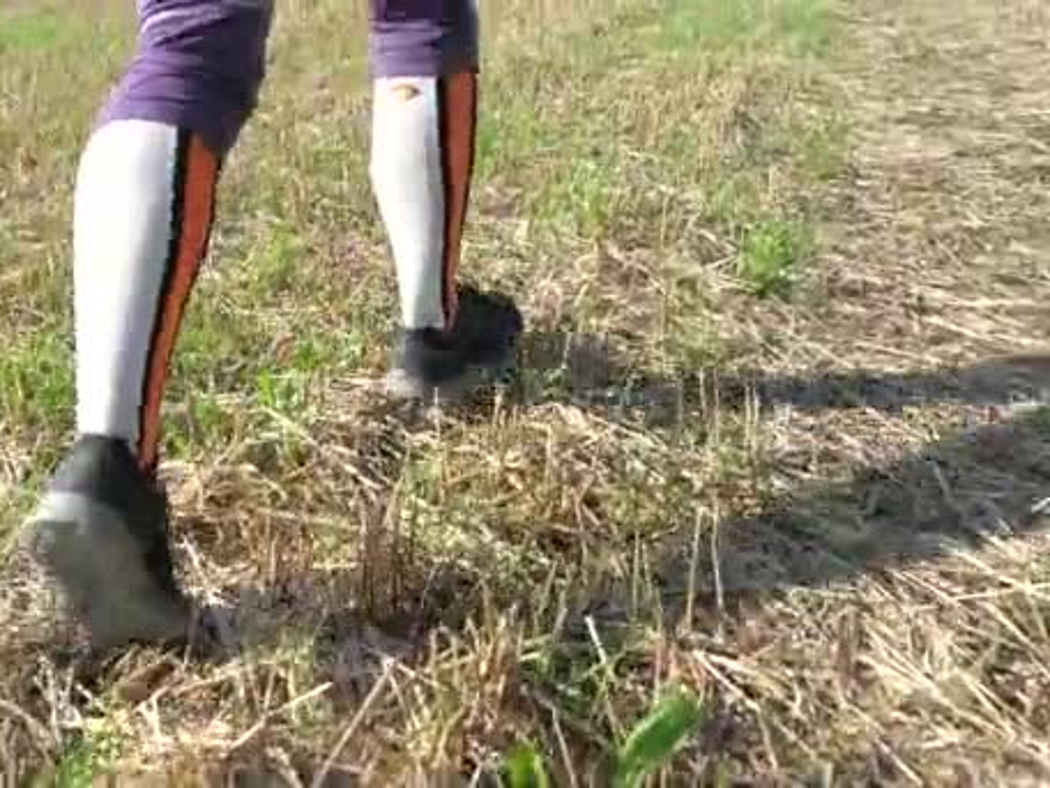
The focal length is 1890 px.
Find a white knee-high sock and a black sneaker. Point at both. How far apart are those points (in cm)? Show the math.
White knee-high sock: pixel (134, 268), depth ≈ 204.3 cm
Black sneaker: pixel (109, 547), depth ≈ 193.9 cm
Offset across the image ≈ 29.2 cm
Depth offset = 204.3 − 193.9 = 10.4 cm
Distance = √(offset across the image² + depth offset²) = √(29.2² + 10.4²) = 31.0 cm
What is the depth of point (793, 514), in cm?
233.6
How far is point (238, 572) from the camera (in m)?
2.238
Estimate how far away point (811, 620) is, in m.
2.113
